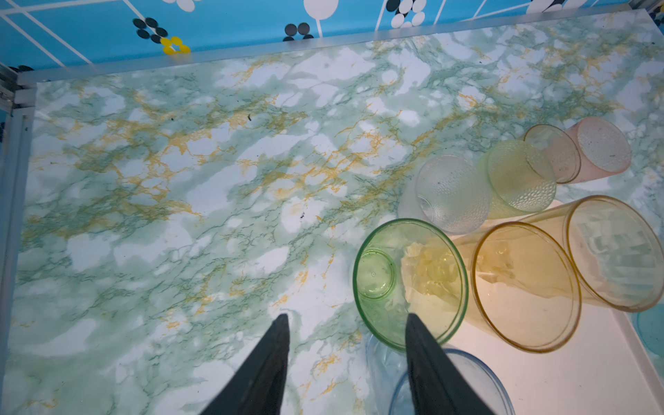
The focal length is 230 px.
<question>0.6 m: is pixel (257, 183) farther than that from the camera? Write 1 for yes and 0 for no.</question>
<answer>0</answer>
<question>In this picture, how far from the camera is pixel (69, 34)? Tell me briefly.</question>
<answer>Its depth is about 0.314 m.</answer>
<question>Could you estimate how far pixel (119, 28) is from the camera? Tell me briefly.</question>
<answer>Somewhere near 0.323 m.</answer>
<question>Tell me how far into the scene pixel (551, 310) sits, measured from the camera. Tell me briefly.</question>
<answer>Approximately 0.179 m.</answer>
<question>What's the depth to pixel (563, 201)? Tell me briefly.</question>
<answer>I'd estimate 0.357 m.</answer>
<question>how far pixel (512, 155) from pixel (563, 201)
Tell me briefly.</question>
<answer>I get 0.190 m.</answer>
